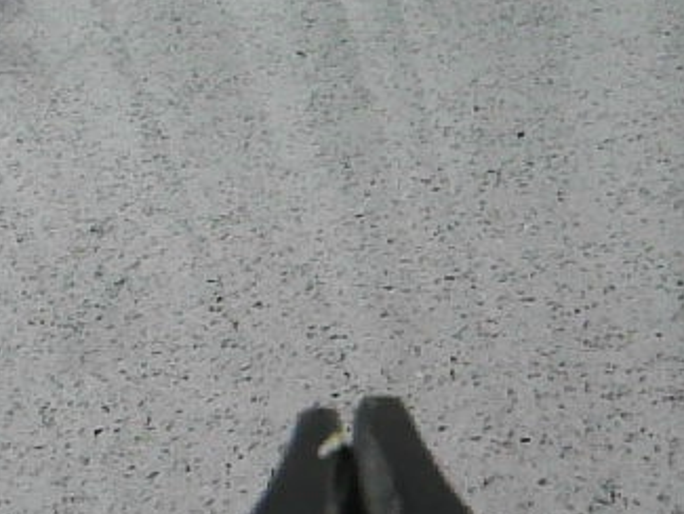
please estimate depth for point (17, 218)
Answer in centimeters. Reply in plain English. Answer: Point (17, 218) has a depth from the camera of 42.2 centimeters.
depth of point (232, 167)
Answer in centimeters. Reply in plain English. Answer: The camera is separated from point (232, 167) by 42.0 centimeters.
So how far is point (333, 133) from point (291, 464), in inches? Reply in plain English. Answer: Point (333, 133) and point (291, 464) are 13.1 inches apart.
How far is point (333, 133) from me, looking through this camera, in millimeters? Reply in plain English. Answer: In camera coordinates, point (333, 133) has a depth of 425 millimeters.
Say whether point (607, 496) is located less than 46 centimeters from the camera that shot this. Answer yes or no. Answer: Yes
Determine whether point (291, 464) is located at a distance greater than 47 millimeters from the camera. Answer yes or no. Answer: Yes
